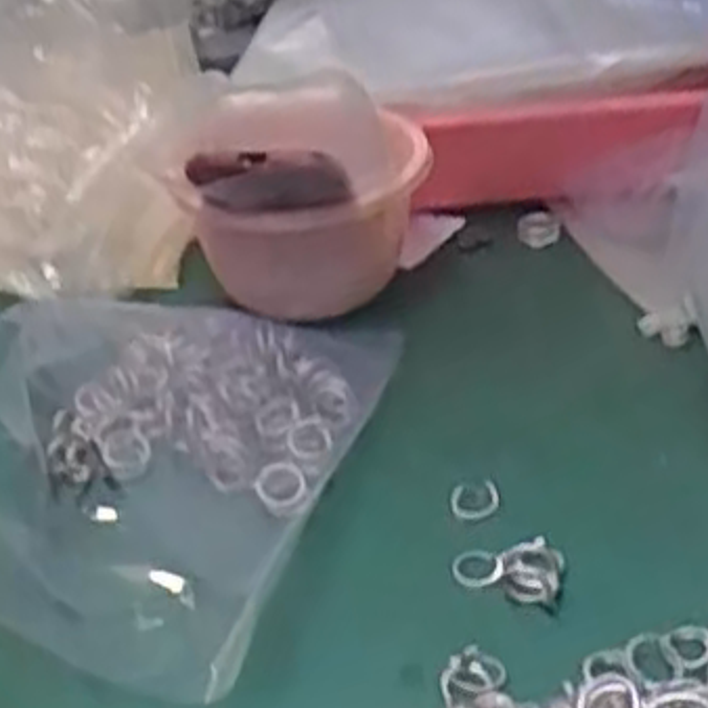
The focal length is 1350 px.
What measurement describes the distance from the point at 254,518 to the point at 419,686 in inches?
5.05

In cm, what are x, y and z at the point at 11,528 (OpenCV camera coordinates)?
(-14.8, 7.6, 57.7)

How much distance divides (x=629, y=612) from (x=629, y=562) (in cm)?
3.6

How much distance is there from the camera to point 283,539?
60.7cm

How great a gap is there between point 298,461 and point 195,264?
216 millimetres

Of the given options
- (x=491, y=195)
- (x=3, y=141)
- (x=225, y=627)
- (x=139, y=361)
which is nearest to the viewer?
(x=225, y=627)

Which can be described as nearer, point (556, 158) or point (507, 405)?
point (507, 405)

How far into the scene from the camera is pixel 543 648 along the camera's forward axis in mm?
539

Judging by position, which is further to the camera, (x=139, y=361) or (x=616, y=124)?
(x=616, y=124)

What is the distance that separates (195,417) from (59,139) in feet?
0.730

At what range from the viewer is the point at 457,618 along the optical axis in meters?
0.560

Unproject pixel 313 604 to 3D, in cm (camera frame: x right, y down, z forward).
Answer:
(-1.8, 10.7, 57.4)

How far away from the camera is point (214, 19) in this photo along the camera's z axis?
1095mm

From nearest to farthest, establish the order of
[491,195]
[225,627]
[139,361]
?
[225,627]
[139,361]
[491,195]

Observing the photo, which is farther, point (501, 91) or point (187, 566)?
point (501, 91)

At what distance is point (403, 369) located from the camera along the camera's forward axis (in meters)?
0.714

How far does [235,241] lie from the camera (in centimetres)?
69.9

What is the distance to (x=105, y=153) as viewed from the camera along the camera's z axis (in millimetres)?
723

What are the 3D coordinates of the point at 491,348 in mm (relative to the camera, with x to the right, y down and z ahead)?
(75, -3, 739)

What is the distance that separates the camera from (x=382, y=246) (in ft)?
2.395

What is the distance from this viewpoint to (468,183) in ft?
2.726

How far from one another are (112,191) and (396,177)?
17.6 cm

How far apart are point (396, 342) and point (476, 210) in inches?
5.69
